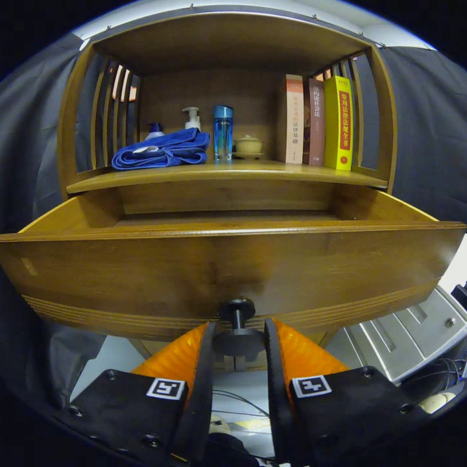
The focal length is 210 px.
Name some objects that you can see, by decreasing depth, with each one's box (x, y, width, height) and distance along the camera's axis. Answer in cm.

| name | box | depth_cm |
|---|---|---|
| blue bottle | [213, 105, 21, 57] | 48.4 |
| brown book | [276, 75, 28, 89] | 42.4 |
| brown book | [303, 78, 23, 87] | 39.2 |
| blue towel | [111, 128, 99, 42] | 37.1 |
| yellow book | [324, 76, 29, 95] | 32.4 |

